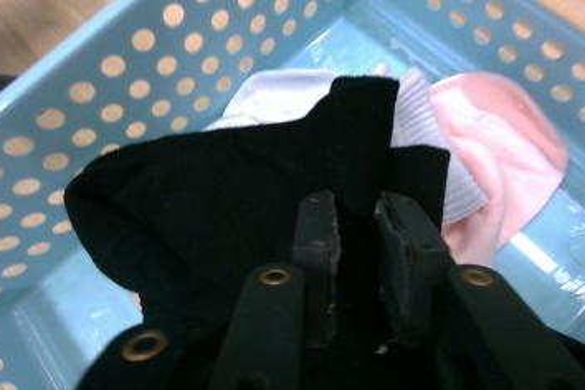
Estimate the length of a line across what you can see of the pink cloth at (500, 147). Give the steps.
Actual size: about 7.5 cm
Opposite edges: (494, 75), (509, 236)
Size in pixels = sqrt((509 - 494)^2 + (236 - 75)^2) = 162 px
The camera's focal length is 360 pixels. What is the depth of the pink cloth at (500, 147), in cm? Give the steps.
Depth = focal length * actual size / size in pixels = 360 * 7.5 / 162 = 16.7 cm
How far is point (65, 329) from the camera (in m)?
0.182
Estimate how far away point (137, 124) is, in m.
0.161
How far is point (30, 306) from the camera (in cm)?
18.6
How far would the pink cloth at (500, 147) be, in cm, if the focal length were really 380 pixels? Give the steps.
Depth = focal length * actual size / size in pixels = 380 * 7.5 / 162 = 17.6 cm
